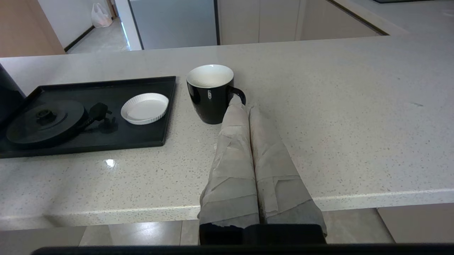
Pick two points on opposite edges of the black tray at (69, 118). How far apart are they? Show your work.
Real span: about 29.9 cm
Endpoints: (10, 123), (171, 111)
Span in the image = sqrt((171 - 10)^2 + (123 - 111)^2) = 161 px
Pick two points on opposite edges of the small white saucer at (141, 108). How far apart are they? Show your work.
Real span: about 9.5 cm
Endpoints: (120, 113), (168, 104)
Span in the image = sqrt((168 - 120)^2 + (113 - 104)^2) = 49 px
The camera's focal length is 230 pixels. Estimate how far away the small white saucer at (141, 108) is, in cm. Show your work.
Depth = focal length * real span / span in the image = 230 * 9.5 / 49 = 44.6 cm
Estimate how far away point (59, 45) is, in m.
2.63
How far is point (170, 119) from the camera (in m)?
0.46
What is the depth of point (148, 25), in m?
1.55
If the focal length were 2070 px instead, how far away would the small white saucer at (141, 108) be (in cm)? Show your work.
Depth = focal length * real span / span in the image = 2070 * 9.5 / 49 = 401.3 cm
